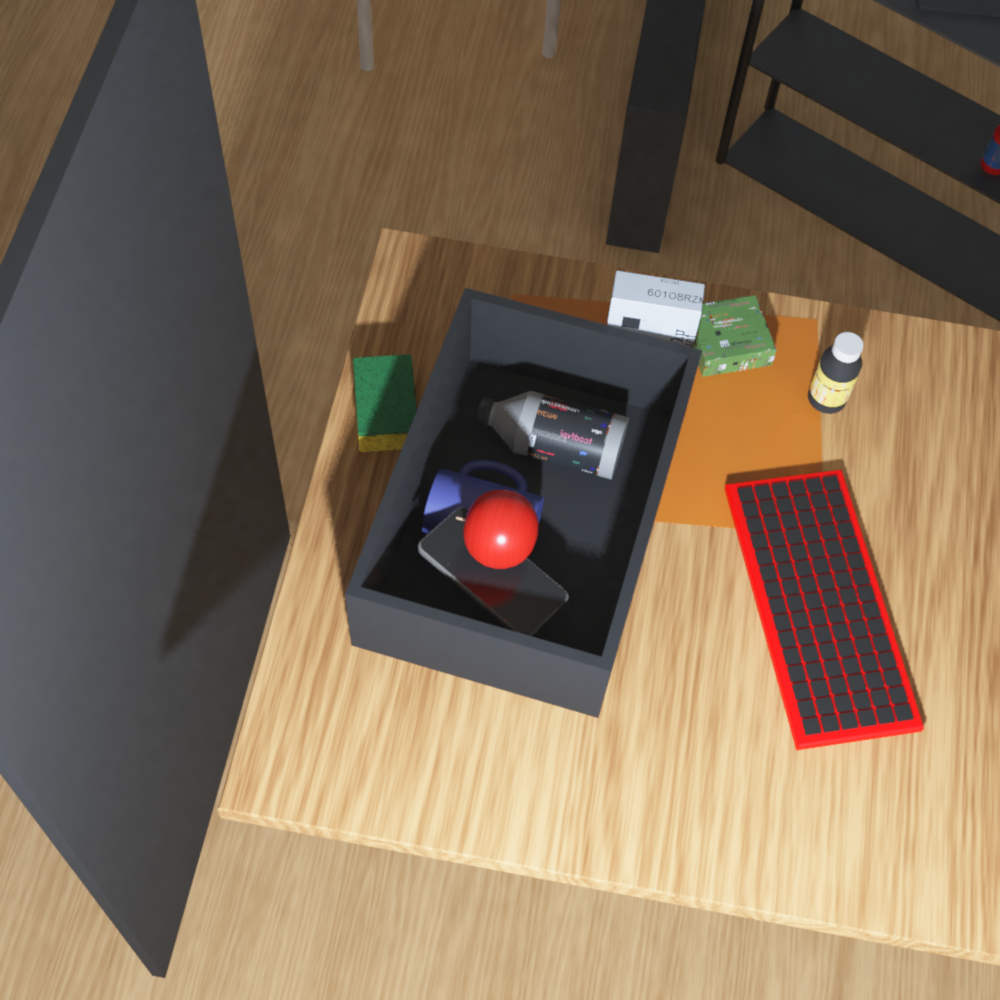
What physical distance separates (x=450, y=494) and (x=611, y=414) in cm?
20.0

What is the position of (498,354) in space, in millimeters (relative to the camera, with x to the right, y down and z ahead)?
(-2, -161, 1679)

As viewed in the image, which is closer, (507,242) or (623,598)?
(623,598)

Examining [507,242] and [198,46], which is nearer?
[198,46]

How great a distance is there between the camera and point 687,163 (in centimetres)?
302.2

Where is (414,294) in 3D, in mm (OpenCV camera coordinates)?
(-99, -238, 1754)

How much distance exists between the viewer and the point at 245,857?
7.561ft

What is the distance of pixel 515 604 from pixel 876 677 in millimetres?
373

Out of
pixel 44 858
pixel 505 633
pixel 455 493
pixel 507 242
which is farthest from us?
pixel 507 242

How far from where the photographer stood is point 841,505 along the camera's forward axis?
1.62 meters

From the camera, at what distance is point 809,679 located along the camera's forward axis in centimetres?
151.8

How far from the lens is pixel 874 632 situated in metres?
1.54

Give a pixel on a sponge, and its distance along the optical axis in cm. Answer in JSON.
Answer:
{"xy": [384, 401], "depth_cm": 163.4}

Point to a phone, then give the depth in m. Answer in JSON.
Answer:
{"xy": [494, 587], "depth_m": 1.486}

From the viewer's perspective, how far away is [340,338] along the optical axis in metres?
2.78

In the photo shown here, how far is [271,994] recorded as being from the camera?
86.90 inches

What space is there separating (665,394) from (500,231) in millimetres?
1344

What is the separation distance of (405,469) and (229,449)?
603mm

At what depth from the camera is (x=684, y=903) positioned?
143.8 cm
